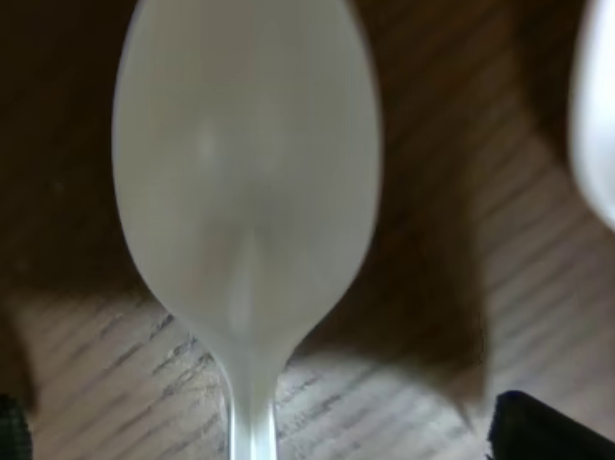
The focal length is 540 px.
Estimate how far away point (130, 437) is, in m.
0.106
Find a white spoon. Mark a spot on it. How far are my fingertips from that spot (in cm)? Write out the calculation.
Where the fingertips would meet: pixel (248, 438), depth ≈ 9.5 cm
White spoon: pixel (248, 110), depth ≈ 7.7 cm
Forward = object depth − fingertip depth = 7.7 − 9.5 = -1.8 cm
Right of the fingertips ≈ 0.0 cm
Down from the fingertips ≈ -5.3 cm
Straight-line distance = √(forward² + right² + down²) = √((-1.8)² + 0.0² + (-5.3)²) = 5.6 cm
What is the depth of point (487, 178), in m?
0.089
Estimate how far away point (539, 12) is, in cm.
8.0
